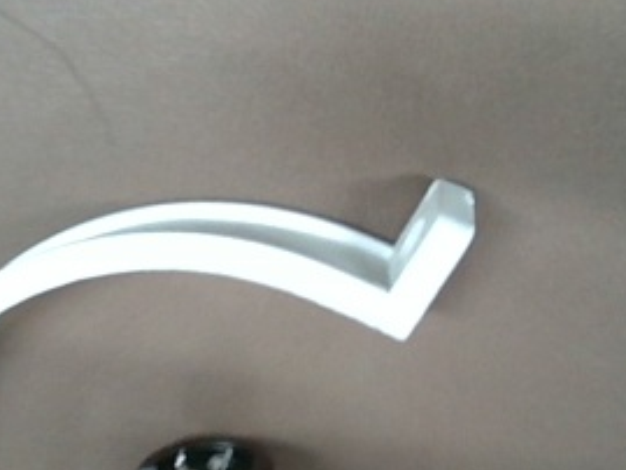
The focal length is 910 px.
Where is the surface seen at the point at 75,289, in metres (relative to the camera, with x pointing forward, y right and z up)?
(0.200, -0.053, -0.012)

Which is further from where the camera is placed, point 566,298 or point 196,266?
point 566,298

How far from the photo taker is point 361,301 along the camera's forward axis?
0.552ft

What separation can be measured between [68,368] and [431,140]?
0.10m

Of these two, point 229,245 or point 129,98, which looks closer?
point 229,245

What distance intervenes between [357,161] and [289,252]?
3.0 centimetres

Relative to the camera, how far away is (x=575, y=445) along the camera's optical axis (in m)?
0.20

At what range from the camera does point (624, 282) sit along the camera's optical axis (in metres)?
0.19

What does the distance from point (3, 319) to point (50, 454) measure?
0.116 ft

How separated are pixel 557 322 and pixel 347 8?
7.7 cm

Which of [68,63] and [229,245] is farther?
[68,63]

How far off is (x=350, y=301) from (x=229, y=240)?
2.5 cm

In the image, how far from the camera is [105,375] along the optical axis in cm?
20.5

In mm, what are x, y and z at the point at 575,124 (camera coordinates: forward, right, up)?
(182, 51, 21)

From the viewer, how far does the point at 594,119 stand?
18.2 cm

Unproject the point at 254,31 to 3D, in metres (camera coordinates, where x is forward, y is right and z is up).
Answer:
(0.183, -0.012, 0.040)

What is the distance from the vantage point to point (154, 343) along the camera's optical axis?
0.20 metres

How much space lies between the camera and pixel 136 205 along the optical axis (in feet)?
0.64

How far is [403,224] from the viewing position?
19.0cm

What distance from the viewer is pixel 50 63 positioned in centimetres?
18.8
